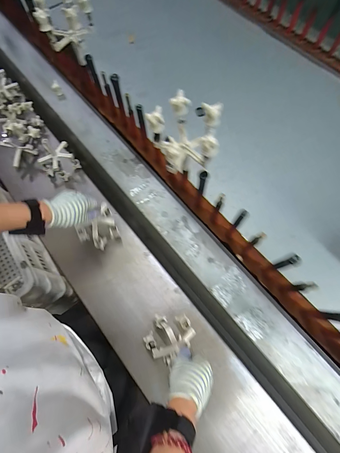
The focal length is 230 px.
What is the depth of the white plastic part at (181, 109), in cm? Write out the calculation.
Opposite edges: (180, 89), (180, 172)
Physical span ≈ 14.3 cm
Span in the image = 172 - 89 = 83 px
Depth = focal length × physical span / span in the image = 230 × 14.3 / 83 = 39.6 cm
